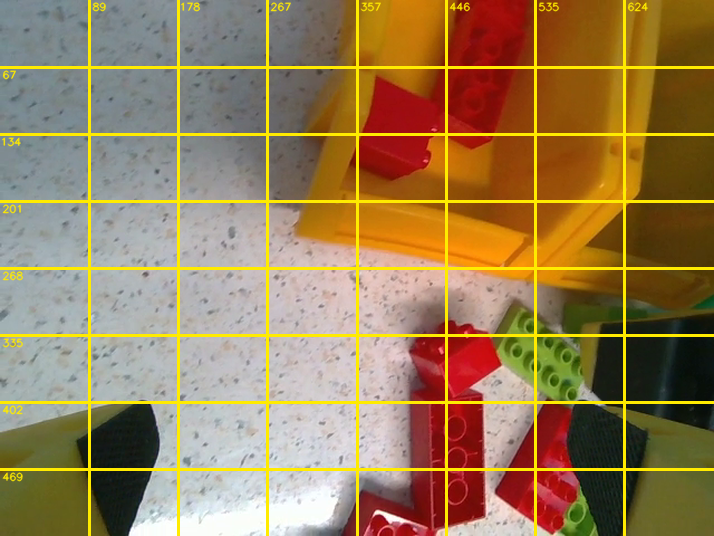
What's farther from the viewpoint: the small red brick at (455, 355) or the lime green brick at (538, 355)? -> I think the lime green brick.
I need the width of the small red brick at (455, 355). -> Looks like 1.7 inches.
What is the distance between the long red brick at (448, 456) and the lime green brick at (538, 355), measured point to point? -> Looks like 3.1 inches.
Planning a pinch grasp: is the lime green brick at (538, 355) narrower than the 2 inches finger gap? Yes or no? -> yes
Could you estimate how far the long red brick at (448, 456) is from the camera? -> It's about 8.5 inches away.
